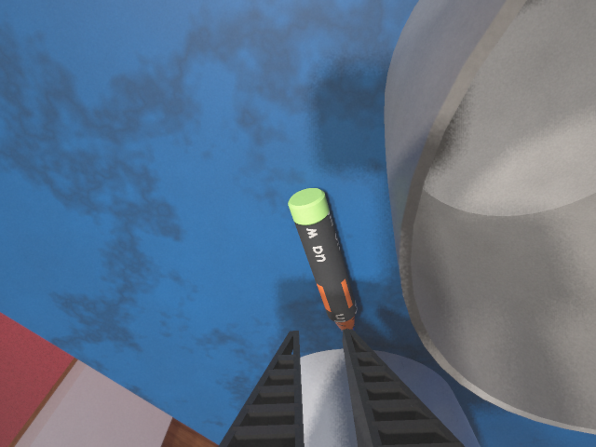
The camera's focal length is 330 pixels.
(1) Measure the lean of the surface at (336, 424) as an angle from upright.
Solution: 7°
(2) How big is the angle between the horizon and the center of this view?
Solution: 55°
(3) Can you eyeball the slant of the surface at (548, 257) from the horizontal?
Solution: 85°
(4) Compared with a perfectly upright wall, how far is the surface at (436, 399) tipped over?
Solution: 9°
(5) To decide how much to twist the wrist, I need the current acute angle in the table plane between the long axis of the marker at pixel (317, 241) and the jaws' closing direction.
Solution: 74°
